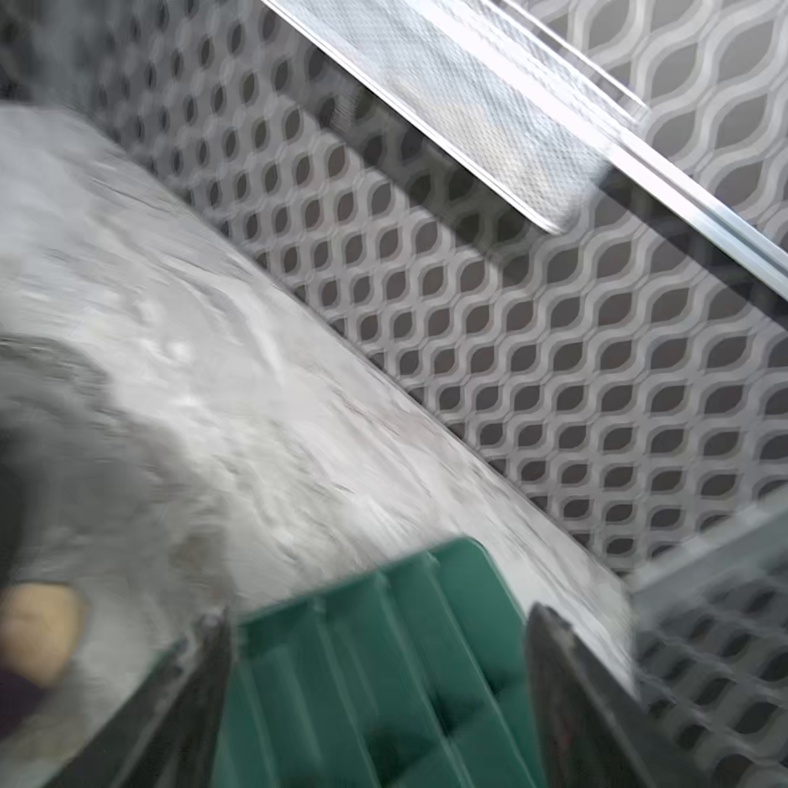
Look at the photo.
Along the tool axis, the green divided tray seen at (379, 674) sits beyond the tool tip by 151 mm.
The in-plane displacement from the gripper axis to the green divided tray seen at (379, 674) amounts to 4 mm right and 257 mm down.
